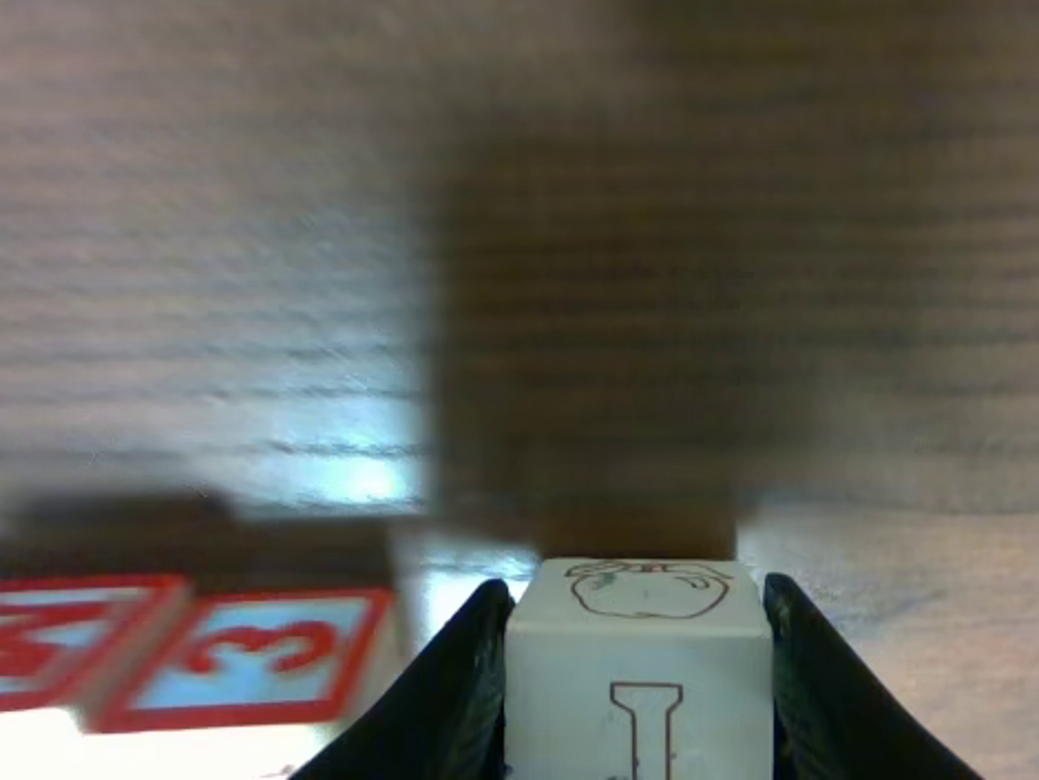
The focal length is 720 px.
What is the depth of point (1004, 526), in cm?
11.3
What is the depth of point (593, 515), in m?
0.108
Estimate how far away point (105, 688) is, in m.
0.086
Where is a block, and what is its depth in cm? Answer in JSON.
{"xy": [639, 703], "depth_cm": 7.9}
